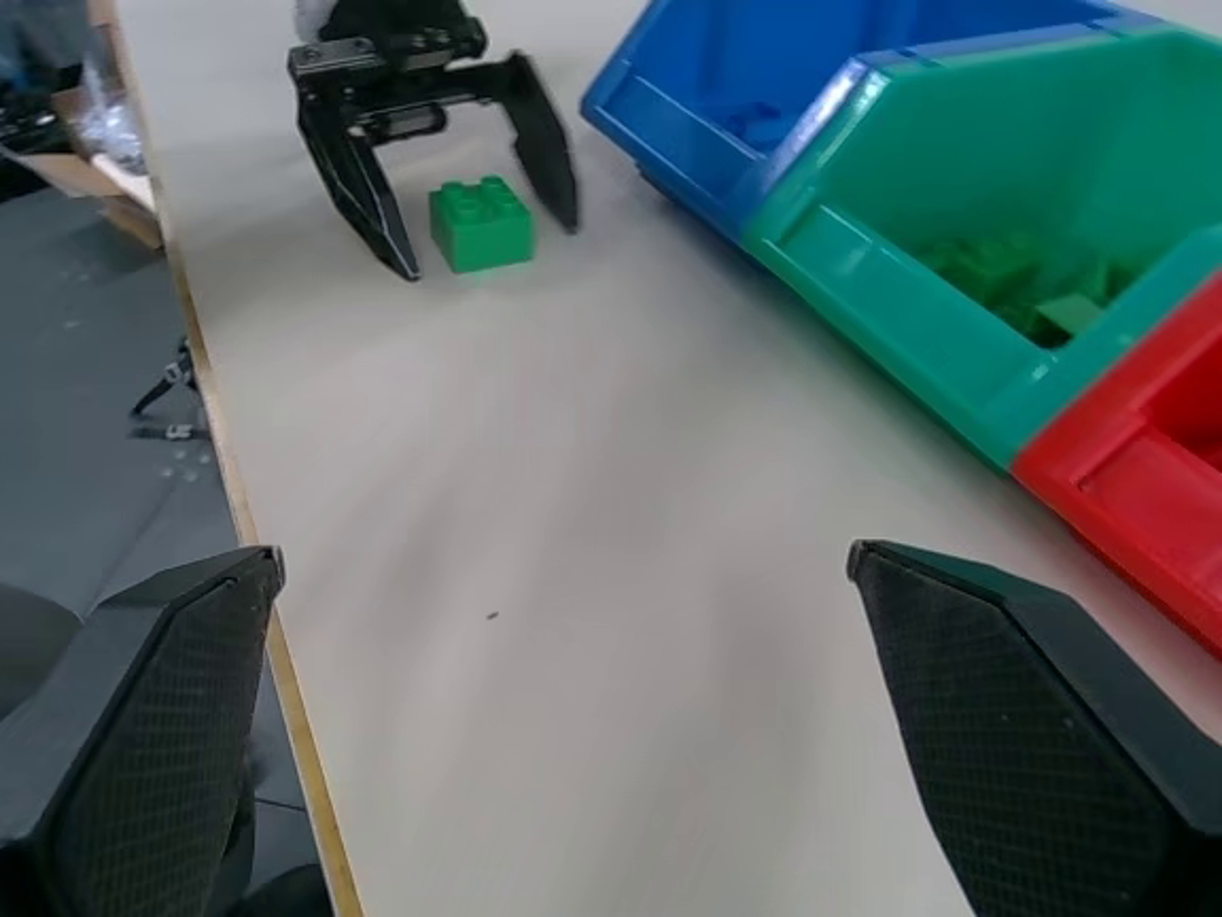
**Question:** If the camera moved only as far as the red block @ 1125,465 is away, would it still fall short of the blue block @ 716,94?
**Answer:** yes

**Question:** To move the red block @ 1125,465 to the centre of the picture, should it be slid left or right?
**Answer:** left

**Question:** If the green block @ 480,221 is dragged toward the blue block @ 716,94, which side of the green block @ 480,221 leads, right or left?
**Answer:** right

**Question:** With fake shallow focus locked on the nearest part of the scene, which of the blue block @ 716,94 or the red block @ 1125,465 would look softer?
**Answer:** the blue block

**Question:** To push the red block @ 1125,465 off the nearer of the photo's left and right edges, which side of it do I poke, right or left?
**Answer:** left

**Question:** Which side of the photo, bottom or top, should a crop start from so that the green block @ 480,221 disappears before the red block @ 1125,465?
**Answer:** top

